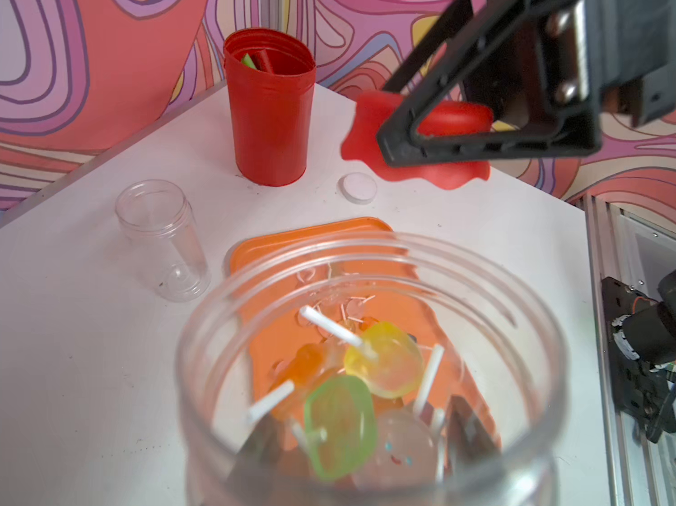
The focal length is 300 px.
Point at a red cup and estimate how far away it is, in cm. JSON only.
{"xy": [272, 91], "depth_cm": 34.6}
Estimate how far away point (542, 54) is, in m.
0.11
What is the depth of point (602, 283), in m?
0.47
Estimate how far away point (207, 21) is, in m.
0.52
